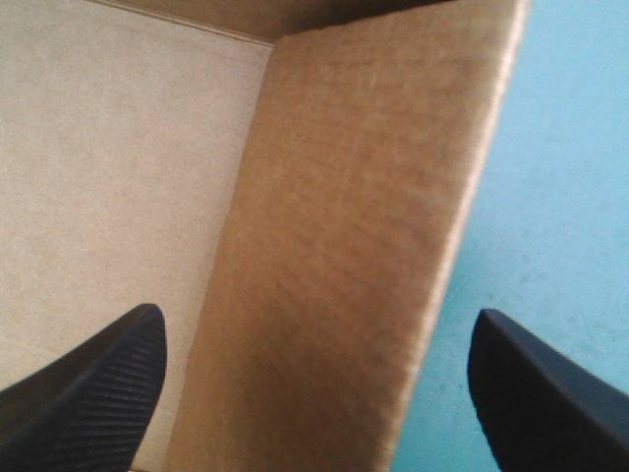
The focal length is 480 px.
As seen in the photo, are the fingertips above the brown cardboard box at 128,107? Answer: no
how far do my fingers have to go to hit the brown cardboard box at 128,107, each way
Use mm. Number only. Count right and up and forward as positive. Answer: [-74, +44, +90]
